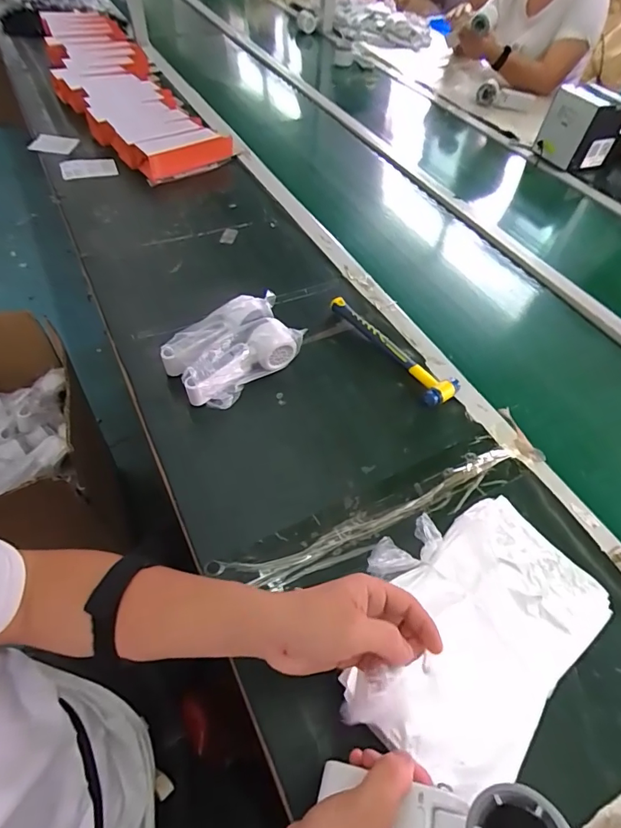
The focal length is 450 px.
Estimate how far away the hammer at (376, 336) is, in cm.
68.6
